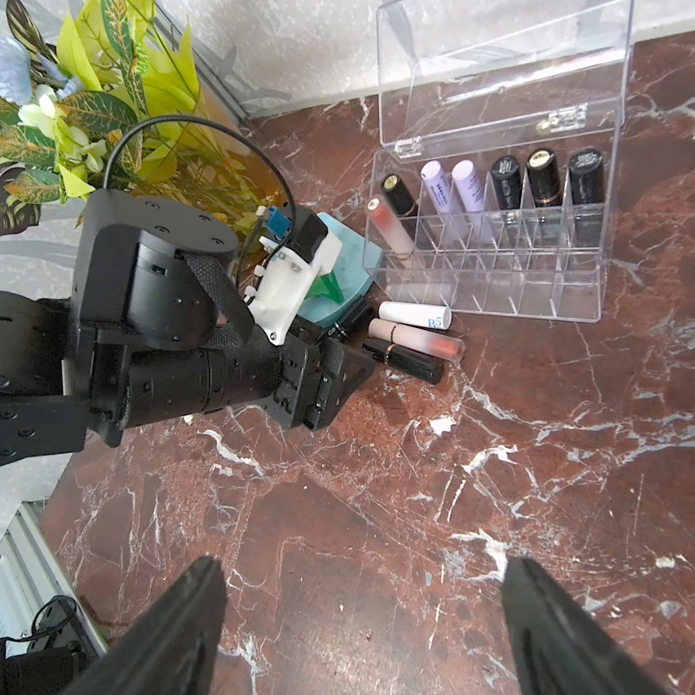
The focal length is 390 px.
> Left of the end effector or right of it, where's the pink tube @ (x=441, y=346)?
Right
> With 6 inches more along my pointing direction, would I still be short of the pink tube @ (x=441, y=346)?
Yep
